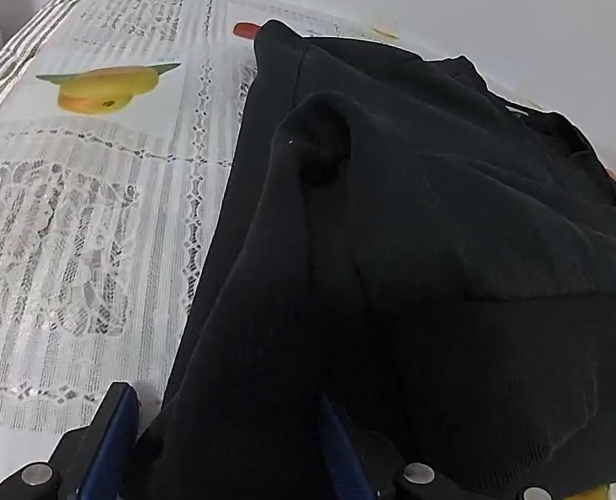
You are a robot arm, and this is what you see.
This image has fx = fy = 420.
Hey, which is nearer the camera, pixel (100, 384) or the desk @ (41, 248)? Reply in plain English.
For pixel (100, 384) versus the desk @ (41, 248), closer to the camera is pixel (100, 384).
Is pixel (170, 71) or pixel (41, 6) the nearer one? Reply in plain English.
Comparing how far pixel (170, 71) and pixel (41, 6) are from the camera, the nearer is pixel (170, 71).
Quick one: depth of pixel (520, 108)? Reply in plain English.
Pixel (520, 108) is at a depth of 16.9 inches.
